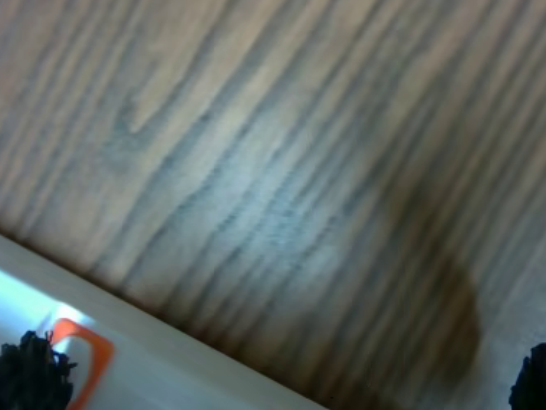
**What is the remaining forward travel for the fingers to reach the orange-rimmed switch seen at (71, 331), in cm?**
1.2 cm

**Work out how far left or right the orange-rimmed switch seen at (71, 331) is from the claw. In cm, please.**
left by 5.3 cm

